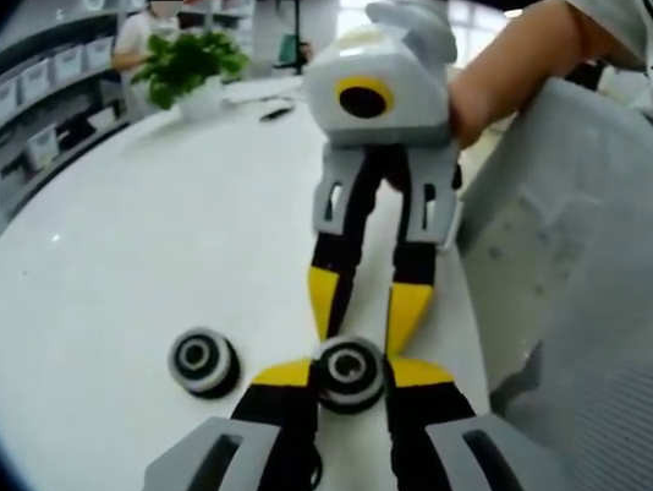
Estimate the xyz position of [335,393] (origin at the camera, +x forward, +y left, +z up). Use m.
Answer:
(0.115, -0.003, -0.074)

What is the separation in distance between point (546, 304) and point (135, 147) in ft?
2.86

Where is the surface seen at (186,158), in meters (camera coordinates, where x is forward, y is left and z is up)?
(0.409, 0.260, 0.156)

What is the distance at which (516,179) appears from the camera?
7.35 inches

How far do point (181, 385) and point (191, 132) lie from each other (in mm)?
633

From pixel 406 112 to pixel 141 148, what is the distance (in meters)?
0.70

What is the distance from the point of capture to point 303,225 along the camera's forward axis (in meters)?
0.24

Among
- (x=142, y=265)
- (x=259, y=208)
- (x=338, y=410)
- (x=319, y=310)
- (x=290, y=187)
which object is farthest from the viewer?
(x=290, y=187)

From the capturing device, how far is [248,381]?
0.13 metres

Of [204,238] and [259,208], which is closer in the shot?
[204,238]

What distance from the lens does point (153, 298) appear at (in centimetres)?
17.9

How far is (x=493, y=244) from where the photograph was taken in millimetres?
208

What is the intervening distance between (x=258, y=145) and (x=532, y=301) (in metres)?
0.45

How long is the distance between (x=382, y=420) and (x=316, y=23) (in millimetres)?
4955

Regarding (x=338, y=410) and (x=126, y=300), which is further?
(x=126, y=300)

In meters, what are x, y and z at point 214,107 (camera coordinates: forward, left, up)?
(0.649, 0.344, 0.408)

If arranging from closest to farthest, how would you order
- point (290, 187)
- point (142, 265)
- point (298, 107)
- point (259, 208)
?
point (142, 265), point (259, 208), point (290, 187), point (298, 107)

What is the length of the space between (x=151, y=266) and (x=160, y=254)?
0.02 metres

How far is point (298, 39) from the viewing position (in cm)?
145.5

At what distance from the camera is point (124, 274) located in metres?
0.20

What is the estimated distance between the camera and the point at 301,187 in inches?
11.76

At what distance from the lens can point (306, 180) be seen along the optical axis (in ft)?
1.02

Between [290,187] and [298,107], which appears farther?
[298,107]
